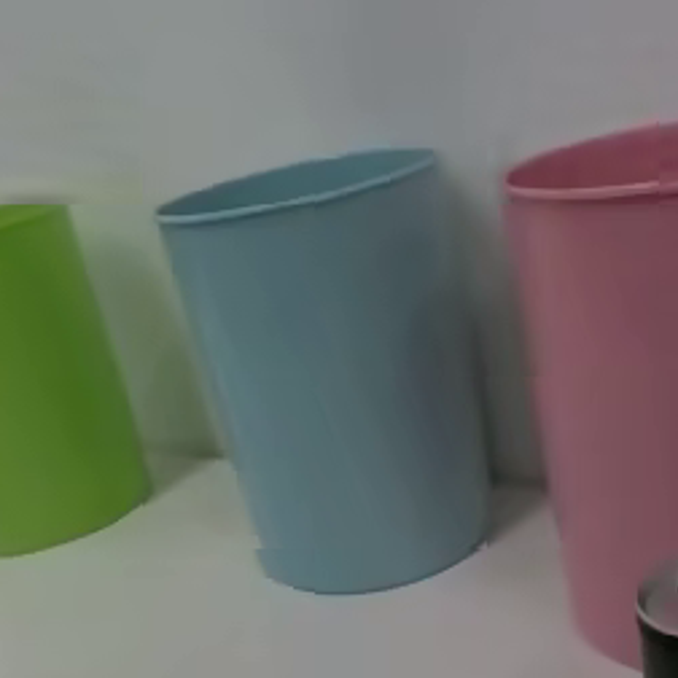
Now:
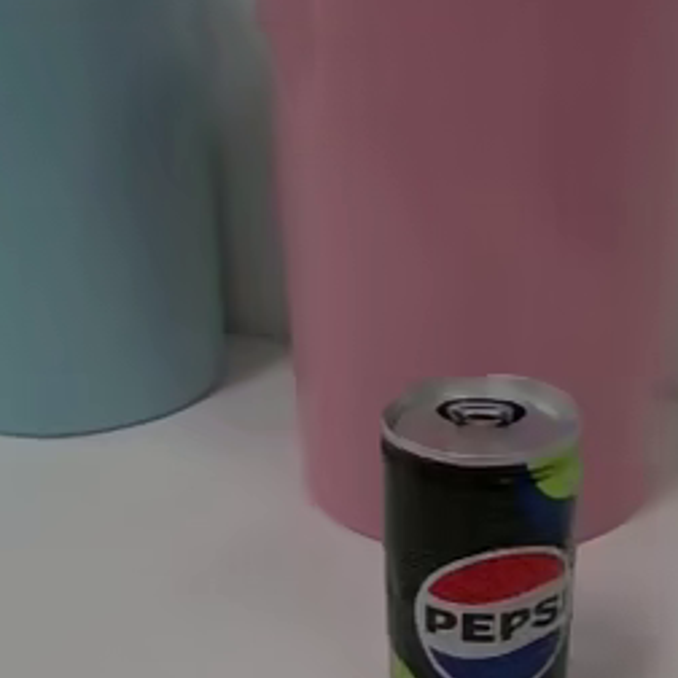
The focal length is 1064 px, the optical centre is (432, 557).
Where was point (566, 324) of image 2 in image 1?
out of view
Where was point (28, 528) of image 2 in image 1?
[353, 673]
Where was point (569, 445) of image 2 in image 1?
out of view
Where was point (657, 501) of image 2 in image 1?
out of view
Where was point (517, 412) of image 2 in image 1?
out of view
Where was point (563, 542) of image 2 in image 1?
out of view
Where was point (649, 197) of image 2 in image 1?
out of view
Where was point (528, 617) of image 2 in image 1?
out of view
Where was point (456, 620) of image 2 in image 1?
out of view
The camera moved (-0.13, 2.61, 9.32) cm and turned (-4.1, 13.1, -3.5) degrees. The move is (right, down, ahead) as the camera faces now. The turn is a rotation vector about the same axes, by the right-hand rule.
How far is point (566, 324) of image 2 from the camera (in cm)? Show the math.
Match in image 1: out of view, so can't triangulate
Estimated depth ≈ 36.6 cm
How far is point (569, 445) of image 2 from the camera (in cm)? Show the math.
Match in image 1: out of view, so can't triangulate
Estimated depth ≈ 26.3 cm
